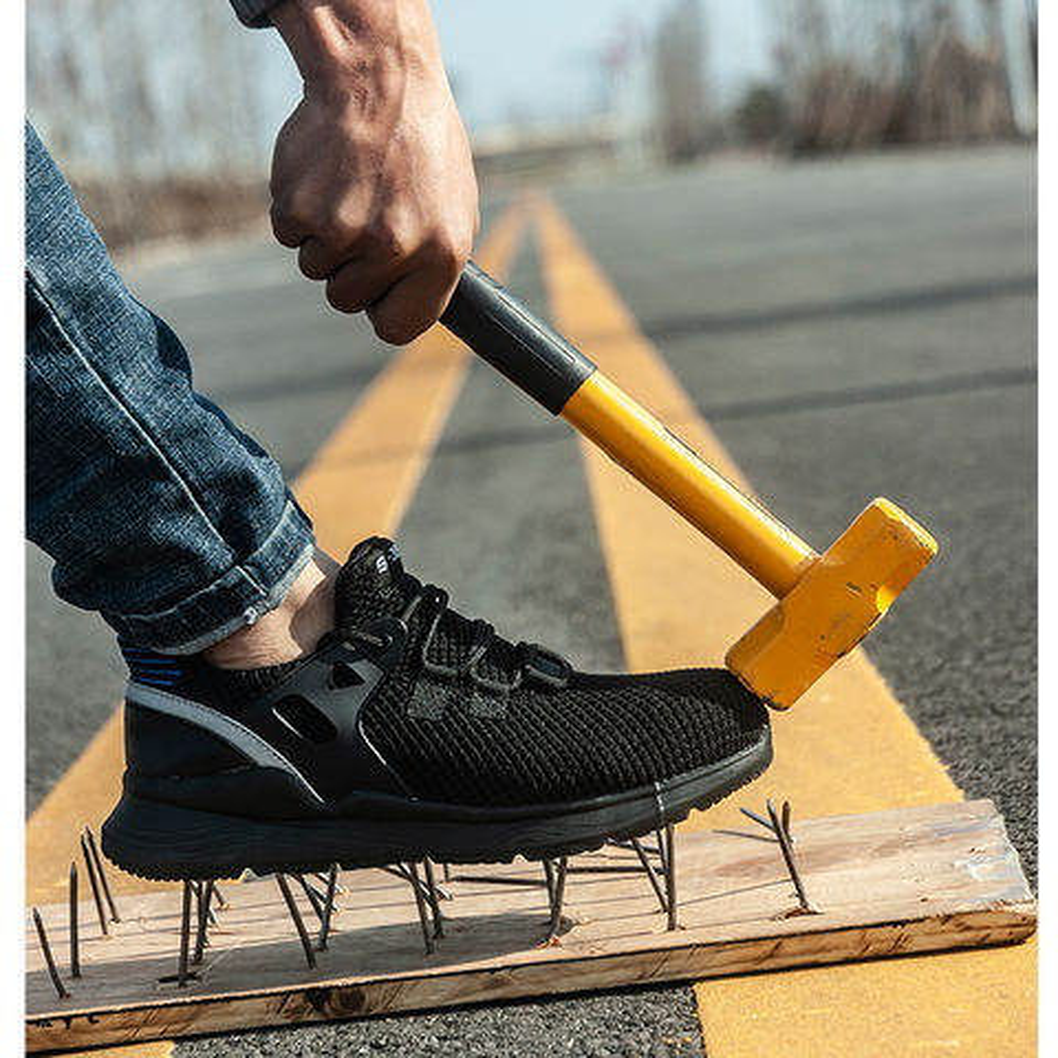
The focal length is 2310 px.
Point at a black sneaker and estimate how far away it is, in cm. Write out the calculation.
Position in the image: (415, 743)
Edge pixels: (131, 763), (765, 730)
Size in pixels = √((765 − 131)² + (763 − 730)²) = 635 px
Real size ≈ 28.6 cm
Depth = focal length × real size ÷ size in pixels = 2310 × 28.6 ÷ 635 = 104.0 cm
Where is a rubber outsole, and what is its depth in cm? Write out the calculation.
Position in the image: (406, 840)
Edge pixels: (109, 854), (770, 761)
Size in pixels = √((770 − 109)² + (854 − 761)²) = 668 px
Real size ≈ 29.9 cm
Depth = focal length × real size ÷ size in pixels = 2310 × 29.9 ÷ 668 = 103.4 cm
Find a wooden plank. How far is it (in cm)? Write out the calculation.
Position in the image: (503, 933)
Edge pixels: (27, 995), (1015, 871)
Size in pixels = √((1015 − 27)² + (995 − 871)²) = 996 px
Real size ≈ 43.9 cm
Depth = focal length × real size ÷ size in pixels = 2310 × 43.9 ÷ 996 = 101.8 cm
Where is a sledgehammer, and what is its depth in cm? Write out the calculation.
Position in the image: (710, 501)
Edge pixels: (455, 294), (865, 633)
Size in pixels = √((865 − 455)² + (633 − 294)²) = 532 px
Real size ≈ 23.7 cm
Depth = focal length × real size ÷ size in pixels = 2310 × 23.7 ÷ 532 = 102.9 cm
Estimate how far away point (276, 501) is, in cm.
102.1
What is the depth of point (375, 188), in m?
0.91
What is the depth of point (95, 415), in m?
0.97
